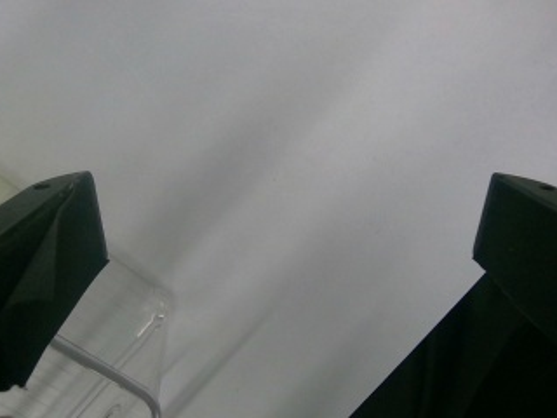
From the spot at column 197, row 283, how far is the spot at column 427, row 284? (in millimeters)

128

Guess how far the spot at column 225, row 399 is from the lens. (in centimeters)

20.4

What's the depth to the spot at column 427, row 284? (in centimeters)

21.5

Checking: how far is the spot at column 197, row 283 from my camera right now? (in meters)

0.187

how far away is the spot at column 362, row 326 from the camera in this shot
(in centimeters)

21.2

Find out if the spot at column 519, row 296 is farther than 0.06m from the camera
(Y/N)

Y

